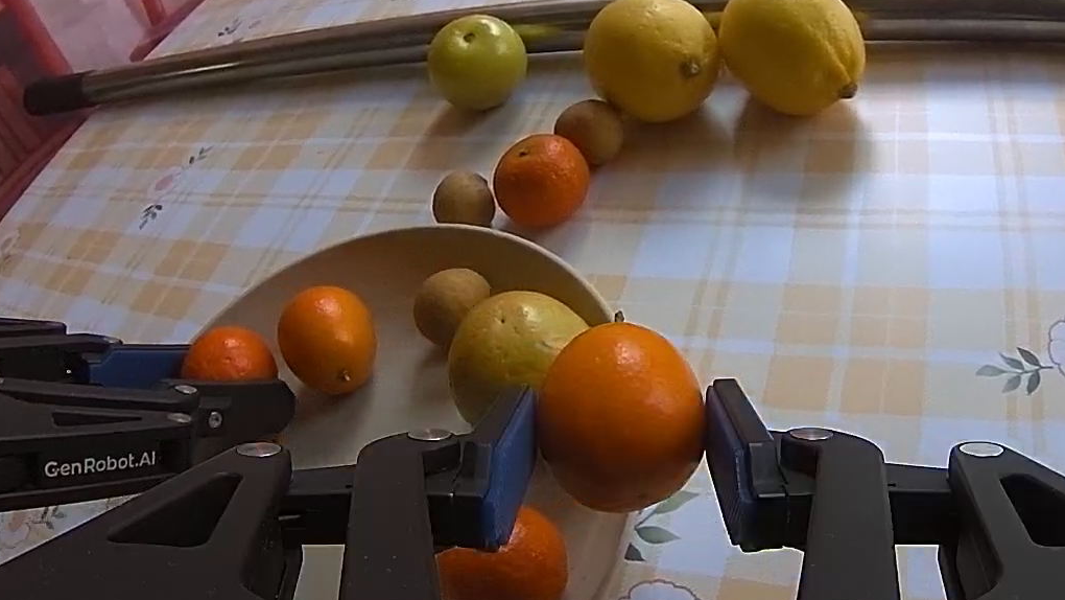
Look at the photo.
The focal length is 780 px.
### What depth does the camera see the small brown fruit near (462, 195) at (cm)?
30.8 centimeters.

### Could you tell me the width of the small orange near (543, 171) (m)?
0.037 meters.

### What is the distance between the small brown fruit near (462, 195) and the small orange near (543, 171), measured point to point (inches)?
1.5 inches.

